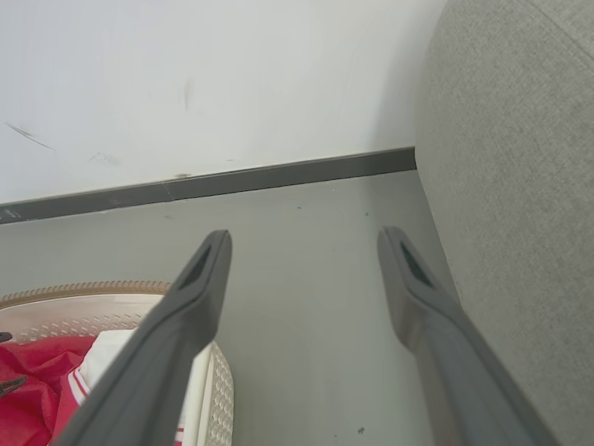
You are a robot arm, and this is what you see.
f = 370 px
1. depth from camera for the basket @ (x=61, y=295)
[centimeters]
The camera is 36.6cm from the basket @ (x=61, y=295).
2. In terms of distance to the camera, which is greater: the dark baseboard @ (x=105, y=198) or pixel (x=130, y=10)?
Looks like the dark baseboard @ (x=105, y=198).
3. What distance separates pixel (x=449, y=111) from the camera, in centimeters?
It's about 29.9cm away.
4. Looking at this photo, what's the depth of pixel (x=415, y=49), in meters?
Maybe 0.428m.
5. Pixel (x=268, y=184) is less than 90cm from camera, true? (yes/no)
yes
